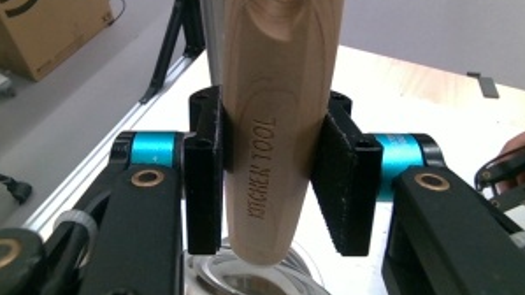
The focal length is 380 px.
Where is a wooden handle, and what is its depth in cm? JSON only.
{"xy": [283, 25], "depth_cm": 8.1}
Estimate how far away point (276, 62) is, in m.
0.083
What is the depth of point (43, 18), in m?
1.547
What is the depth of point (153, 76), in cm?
151.9
